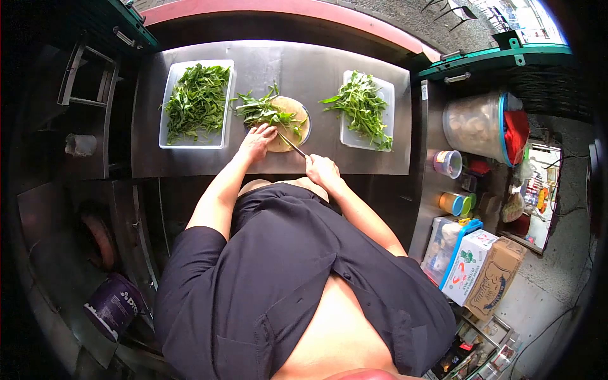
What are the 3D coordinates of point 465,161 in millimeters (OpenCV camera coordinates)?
(1023, -176, 930)

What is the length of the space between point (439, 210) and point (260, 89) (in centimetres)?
118.6

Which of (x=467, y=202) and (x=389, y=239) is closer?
(x=389, y=239)

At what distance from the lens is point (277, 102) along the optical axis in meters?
0.70

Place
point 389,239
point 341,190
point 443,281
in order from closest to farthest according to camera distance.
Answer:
1. point 389,239
2. point 341,190
3. point 443,281

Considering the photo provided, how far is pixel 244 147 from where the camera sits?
0.64 metres

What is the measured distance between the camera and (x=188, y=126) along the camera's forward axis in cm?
63.2

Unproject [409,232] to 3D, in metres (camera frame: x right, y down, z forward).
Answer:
(0.613, 0.257, 1.018)

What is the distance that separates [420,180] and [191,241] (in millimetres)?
1067

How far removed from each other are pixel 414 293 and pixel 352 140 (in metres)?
0.70

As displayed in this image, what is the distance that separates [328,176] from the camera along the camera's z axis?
0.56 meters

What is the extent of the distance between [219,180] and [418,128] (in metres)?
0.98

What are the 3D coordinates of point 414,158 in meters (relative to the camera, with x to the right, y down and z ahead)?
(0.606, -0.174, 0.962)

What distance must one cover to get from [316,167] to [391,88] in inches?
24.51

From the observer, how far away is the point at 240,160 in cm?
55.7

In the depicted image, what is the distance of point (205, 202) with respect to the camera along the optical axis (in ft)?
1.22

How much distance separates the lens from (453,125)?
0.79 metres

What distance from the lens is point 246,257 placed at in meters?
0.25

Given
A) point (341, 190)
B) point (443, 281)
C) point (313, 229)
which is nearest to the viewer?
point (313, 229)

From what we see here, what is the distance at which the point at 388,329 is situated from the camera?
0.16 meters

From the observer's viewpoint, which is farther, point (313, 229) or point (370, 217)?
point (370, 217)

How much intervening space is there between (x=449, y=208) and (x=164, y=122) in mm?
1465
